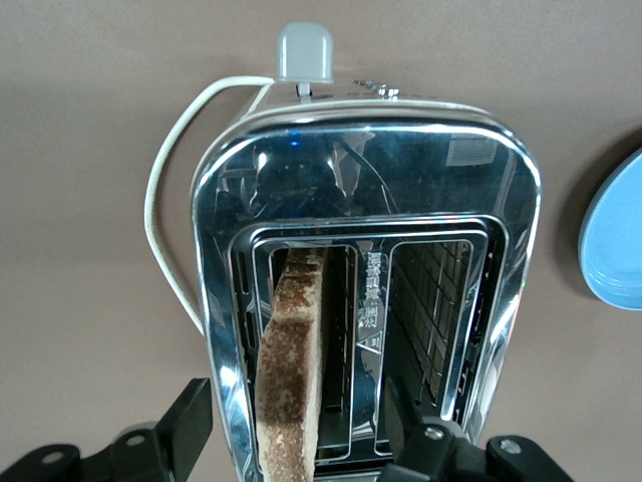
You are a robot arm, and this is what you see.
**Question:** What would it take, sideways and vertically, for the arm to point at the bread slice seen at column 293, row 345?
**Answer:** 0.002 metres to the left, then 0.024 metres up

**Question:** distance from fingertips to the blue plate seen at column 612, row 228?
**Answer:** 0.373 metres

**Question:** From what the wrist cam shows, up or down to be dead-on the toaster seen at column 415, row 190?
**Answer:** up

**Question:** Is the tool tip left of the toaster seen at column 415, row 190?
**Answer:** yep

